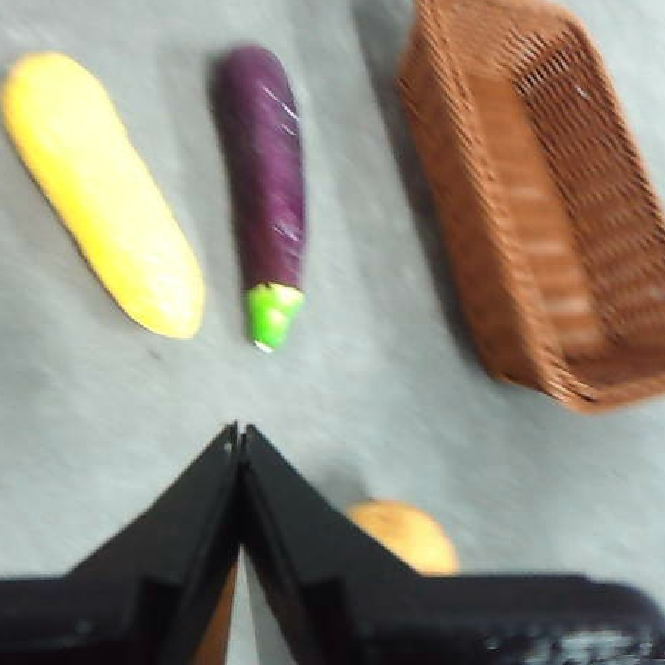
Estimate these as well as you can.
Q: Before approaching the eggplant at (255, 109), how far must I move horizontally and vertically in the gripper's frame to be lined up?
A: Shift 8 mm right and 49 mm up.
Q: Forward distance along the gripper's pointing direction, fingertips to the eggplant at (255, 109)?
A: Around 243 mm forward.
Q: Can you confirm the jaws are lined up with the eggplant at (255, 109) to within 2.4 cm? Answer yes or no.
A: no
